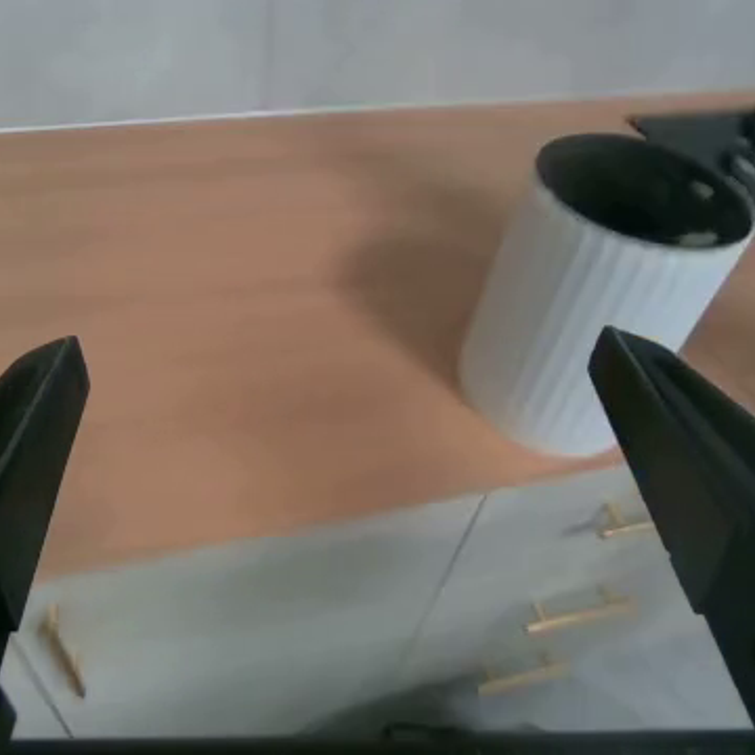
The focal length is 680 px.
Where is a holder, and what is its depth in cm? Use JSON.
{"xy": [577, 294], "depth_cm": 42.8}
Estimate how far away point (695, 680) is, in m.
1.239
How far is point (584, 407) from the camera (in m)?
0.483
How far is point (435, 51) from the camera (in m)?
0.888
